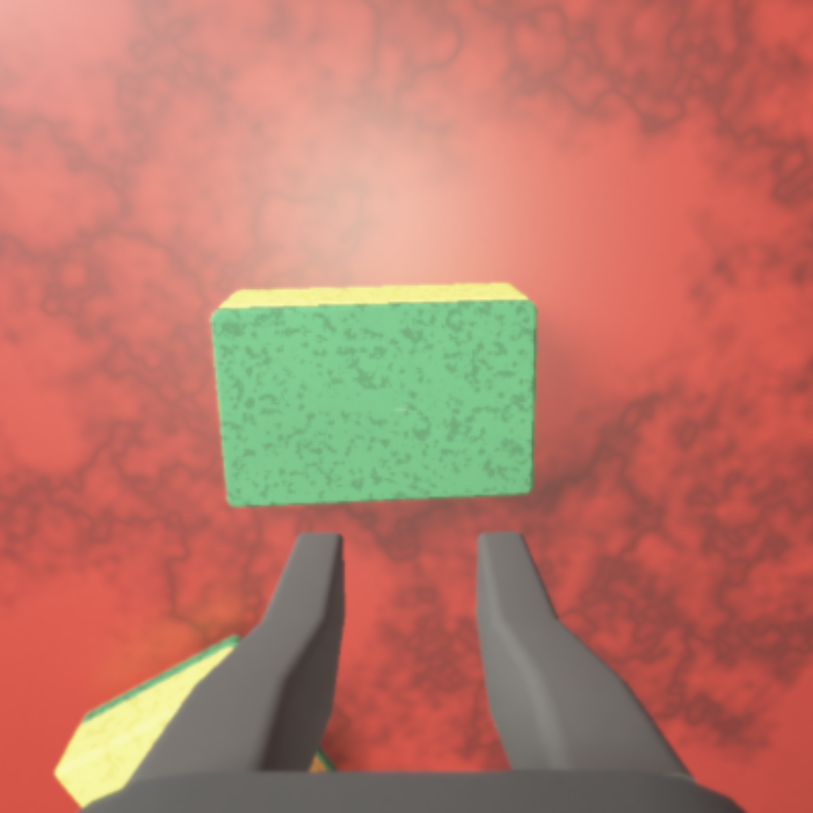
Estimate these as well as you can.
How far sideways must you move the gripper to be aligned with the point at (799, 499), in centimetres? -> right 14.0 cm
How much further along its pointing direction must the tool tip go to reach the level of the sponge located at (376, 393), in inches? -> ~2.9 in
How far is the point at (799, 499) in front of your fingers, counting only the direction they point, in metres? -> ~0.116 m
